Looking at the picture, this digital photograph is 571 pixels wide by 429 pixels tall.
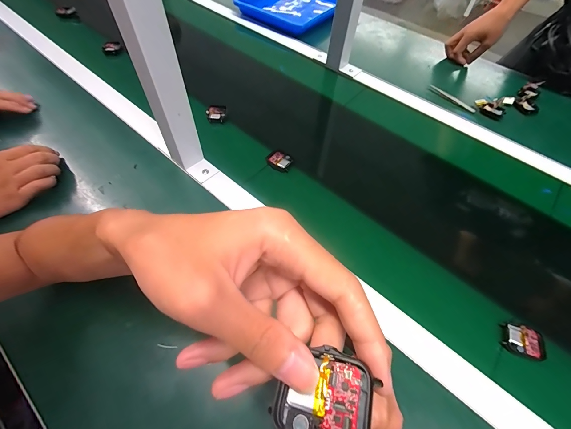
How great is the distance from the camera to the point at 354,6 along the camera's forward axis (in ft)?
1.819

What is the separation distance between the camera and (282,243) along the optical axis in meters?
0.130

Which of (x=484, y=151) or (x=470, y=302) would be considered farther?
(x=484, y=151)

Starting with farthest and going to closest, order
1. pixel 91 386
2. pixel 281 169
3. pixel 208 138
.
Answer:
pixel 208 138 → pixel 281 169 → pixel 91 386

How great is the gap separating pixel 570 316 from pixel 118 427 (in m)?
1.313

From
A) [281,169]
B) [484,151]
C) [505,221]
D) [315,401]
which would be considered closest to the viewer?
[315,401]

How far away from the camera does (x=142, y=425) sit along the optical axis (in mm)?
281

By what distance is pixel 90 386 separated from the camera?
0.292 metres

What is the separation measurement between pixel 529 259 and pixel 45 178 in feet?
4.589

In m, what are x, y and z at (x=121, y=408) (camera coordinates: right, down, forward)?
(-0.170, 0.201, 0.286)

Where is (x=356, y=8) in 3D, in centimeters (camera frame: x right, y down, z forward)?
(14.5, -41.9, 56.1)

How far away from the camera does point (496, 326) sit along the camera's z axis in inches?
13.54

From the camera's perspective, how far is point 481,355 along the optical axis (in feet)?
1.072

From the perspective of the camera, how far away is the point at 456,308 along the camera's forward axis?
0.358m

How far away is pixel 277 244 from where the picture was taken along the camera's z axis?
0.131 meters

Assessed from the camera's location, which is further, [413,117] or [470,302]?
[413,117]

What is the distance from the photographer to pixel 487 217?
930mm

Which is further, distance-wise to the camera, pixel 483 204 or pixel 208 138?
pixel 483 204

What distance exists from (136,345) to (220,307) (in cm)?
26.2

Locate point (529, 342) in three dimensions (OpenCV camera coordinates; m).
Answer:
(0.294, 0.154, 0.331)

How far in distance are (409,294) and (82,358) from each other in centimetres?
40.4

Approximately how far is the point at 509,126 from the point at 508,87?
280mm

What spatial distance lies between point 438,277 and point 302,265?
0.326 metres
